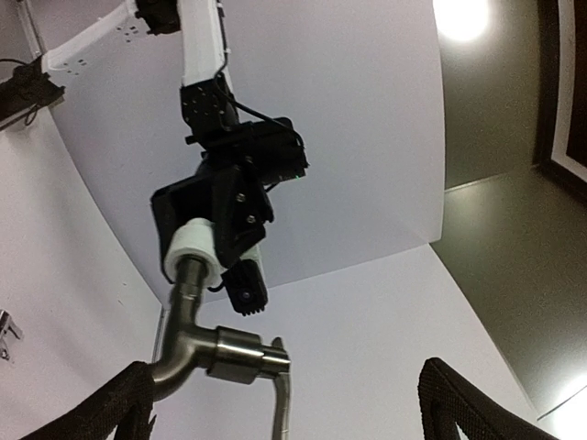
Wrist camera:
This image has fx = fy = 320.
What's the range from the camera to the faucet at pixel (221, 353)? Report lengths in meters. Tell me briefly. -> The faucet at pixel (221, 353) lies at roughly 0.145 m from the camera.
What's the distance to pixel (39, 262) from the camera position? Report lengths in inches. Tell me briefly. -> The estimated depth of pixel (39, 262) from the camera is 19.0 in.
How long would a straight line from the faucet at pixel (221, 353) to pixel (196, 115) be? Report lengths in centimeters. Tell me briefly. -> The Euclidean distance from the faucet at pixel (221, 353) to pixel (196, 115) measures 27.6 cm.
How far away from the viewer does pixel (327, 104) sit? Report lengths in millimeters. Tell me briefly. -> Measured from the camera, pixel (327, 104) is 706 mm away.
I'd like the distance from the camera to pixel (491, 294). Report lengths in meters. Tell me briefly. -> The range from the camera to pixel (491, 294) is 0.780 m.
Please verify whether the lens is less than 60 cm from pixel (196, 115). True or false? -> true
